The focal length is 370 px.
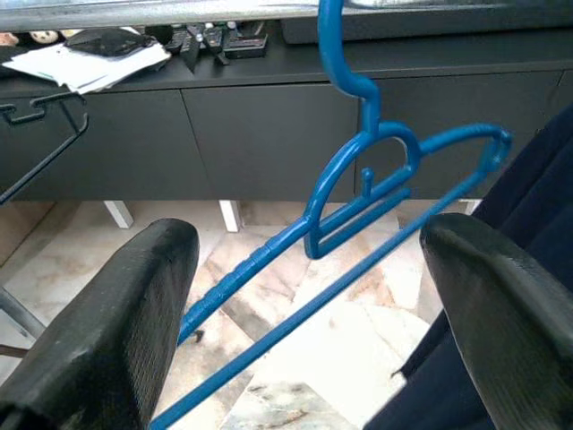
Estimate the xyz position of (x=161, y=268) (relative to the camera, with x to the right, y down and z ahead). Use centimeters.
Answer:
(-2.6, 1.1, 7.4)

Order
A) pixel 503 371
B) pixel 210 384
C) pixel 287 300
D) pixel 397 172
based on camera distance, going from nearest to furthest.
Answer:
pixel 503 371 → pixel 210 384 → pixel 397 172 → pixel 287 300

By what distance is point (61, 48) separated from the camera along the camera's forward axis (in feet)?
2.989

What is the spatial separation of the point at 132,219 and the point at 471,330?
1361mm

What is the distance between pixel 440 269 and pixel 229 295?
0.110 meters

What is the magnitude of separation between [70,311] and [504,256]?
0.266 ft

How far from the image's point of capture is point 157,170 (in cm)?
96.1

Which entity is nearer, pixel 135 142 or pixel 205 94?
pixel 205 94

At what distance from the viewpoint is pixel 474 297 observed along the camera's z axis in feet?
0.252

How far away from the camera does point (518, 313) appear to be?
63 mm

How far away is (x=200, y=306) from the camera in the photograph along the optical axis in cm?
16.8

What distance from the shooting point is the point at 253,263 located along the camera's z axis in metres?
0.179

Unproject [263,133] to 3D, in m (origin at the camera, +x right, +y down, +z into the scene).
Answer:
(-0.064, -0.189, 0.861)

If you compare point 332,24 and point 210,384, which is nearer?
point 332,24

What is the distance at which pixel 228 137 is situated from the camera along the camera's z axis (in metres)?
0.876

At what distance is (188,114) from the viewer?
0.845m

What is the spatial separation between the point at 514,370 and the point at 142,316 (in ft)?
0.221
